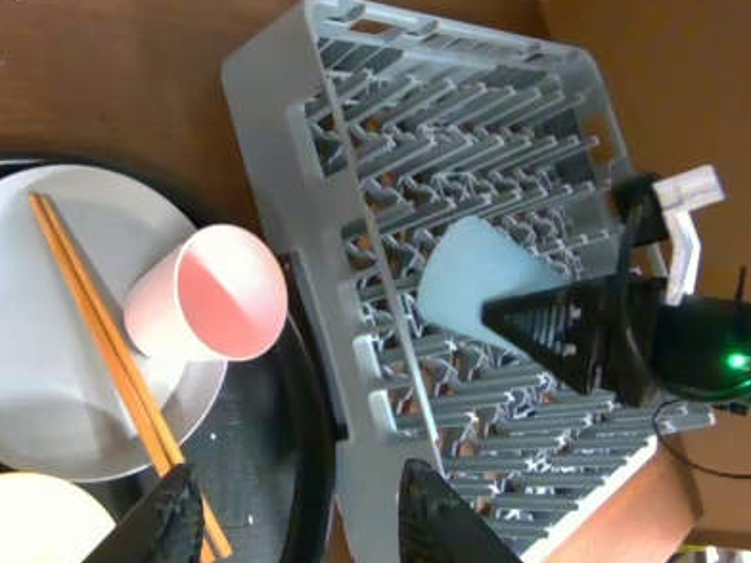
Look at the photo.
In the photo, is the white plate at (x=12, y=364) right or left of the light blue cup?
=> left
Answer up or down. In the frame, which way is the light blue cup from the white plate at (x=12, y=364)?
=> up
